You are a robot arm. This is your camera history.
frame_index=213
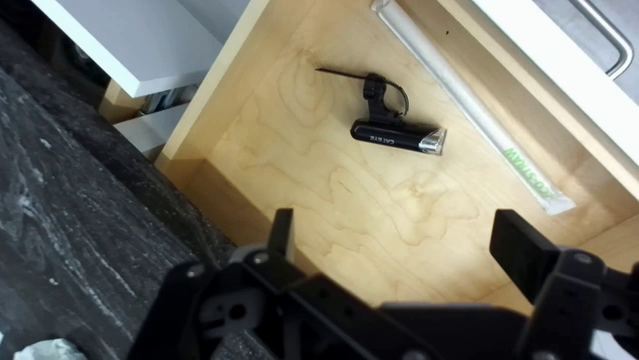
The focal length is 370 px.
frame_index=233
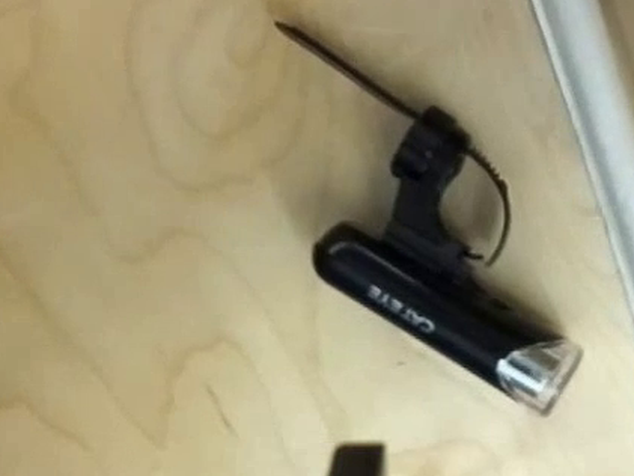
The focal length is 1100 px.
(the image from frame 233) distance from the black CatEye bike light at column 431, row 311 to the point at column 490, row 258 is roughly 31 mm
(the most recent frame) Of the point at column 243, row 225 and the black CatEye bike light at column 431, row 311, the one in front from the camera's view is the black CatEye bike light at column 431, row 311.
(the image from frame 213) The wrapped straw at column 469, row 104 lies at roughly 317 mm from the camera.
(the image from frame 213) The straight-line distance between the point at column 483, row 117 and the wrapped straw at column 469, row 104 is 17 mm.
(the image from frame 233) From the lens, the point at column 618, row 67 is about 326 mm away.
